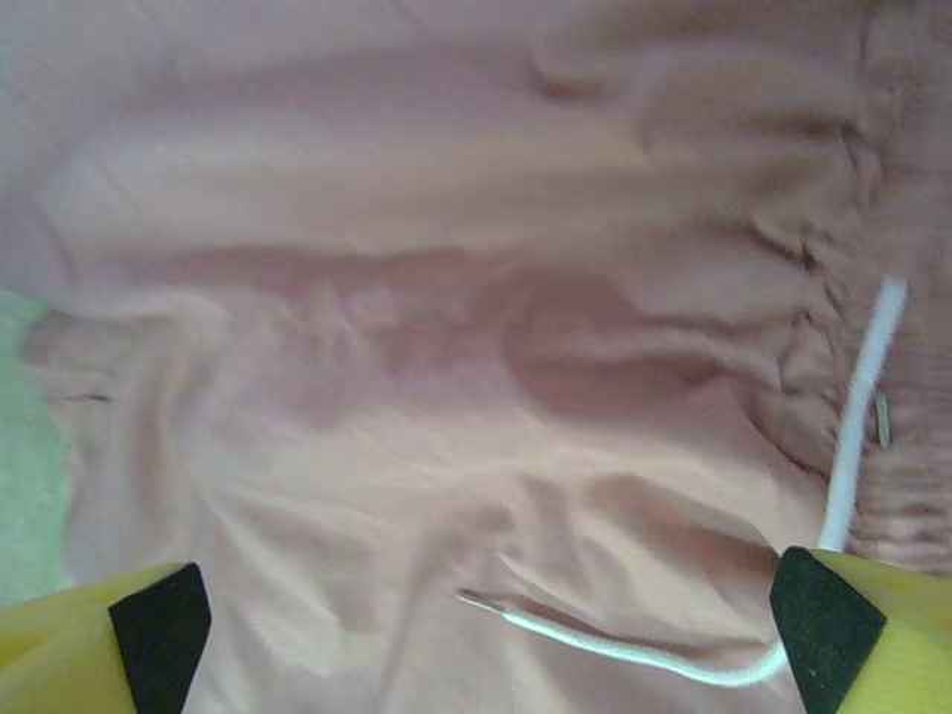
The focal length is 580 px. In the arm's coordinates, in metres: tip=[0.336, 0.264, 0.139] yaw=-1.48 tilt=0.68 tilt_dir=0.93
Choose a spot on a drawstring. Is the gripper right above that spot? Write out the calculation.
Drawstring: pixel (856, 432)
Spot straight below the gripper: (671, 462)
Error right in the picture ≈ 0.053 m
Error up in the picture ≈ 0.012 m
Picture right, in the arm's axes = (cos(yaw), sin(yaw)) = (cos(-1.48), sin(-1.48)) = (0.091, -0.996)
Picture up, in the arm's axes = (-sin(yaw), cos(yaw)) = (0.996, 0.091)
Move = error right × picture right + error up × picture up = 0.053 × (0.091, -0.996) + 0.012 × (0.996, 0.091) = (0.017, -0.052) m
Goal = tip + move = (0.336, 0.264) + (0.017, -0.052) = (0.353, 0.212) m
Distance to move = √(0.017² + (-0.052)²) = 0.055 m
Lined up (within 0.02 m)? 0.055 ≥ 0.02, so no
